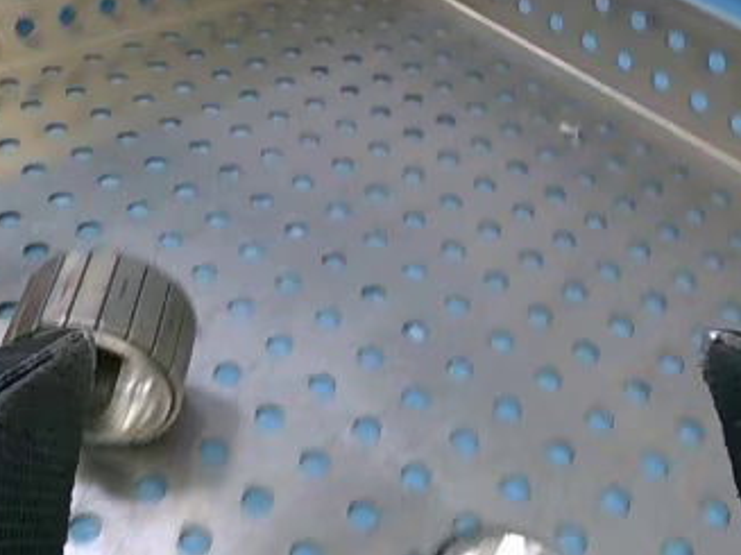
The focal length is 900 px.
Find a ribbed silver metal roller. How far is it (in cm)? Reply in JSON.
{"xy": [107, 293], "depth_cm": 16.6}
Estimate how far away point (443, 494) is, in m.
0.179
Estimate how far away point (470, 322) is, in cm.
21.3
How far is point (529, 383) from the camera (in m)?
0.202
